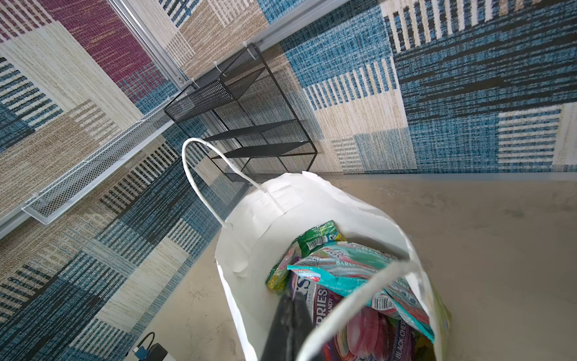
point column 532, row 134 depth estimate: 0.37 m.
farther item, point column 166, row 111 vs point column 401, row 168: Point column 166, row 111.
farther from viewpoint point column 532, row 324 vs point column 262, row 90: Point column 262, row 90.
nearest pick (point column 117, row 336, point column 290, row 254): Point column 290, row 254.
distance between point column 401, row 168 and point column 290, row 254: 0.38 m.
